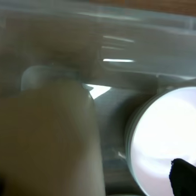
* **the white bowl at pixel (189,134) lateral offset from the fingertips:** 106 millimetres right.
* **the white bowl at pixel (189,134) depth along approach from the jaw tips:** 85 millimetres.
